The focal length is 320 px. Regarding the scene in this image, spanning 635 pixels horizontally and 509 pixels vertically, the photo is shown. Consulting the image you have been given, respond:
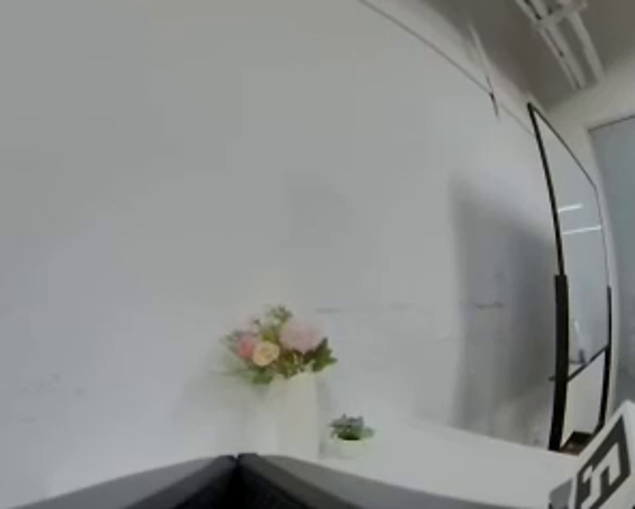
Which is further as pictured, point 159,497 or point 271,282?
point 271,282

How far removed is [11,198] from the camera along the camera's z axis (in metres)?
0.373

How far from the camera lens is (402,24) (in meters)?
1.274

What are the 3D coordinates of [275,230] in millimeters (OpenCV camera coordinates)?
(-86, -51, 681)

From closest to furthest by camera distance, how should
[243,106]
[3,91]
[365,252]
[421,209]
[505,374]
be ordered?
[3,91] < [243,106] < [365,252] < [421,209] < [505,374]

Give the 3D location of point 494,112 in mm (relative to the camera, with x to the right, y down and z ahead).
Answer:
(973, -763, 1707)

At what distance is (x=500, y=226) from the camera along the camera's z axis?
1.443 m

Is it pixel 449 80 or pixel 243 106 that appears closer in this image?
pixel 243 106

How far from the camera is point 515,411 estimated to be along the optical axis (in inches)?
54.66

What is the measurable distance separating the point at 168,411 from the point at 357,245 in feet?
1.885

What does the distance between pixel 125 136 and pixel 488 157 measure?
1.505 meters

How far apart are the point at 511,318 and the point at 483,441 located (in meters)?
0.861

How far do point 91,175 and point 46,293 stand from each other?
0.221 meters

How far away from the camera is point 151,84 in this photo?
0.564 metres

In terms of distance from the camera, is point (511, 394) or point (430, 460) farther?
point (511, 394)

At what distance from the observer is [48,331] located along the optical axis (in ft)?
1.235

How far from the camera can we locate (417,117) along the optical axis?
1.139 metres

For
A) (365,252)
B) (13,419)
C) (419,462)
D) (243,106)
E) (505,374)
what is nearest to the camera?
(13,419)

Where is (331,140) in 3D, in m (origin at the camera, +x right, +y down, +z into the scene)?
(0.042, -0.290, 0.839)

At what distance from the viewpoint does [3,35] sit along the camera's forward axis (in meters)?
0.386

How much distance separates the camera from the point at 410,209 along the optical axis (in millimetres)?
1000

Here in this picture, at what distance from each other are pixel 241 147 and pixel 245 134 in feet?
0.117

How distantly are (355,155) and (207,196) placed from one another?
17.65 inches
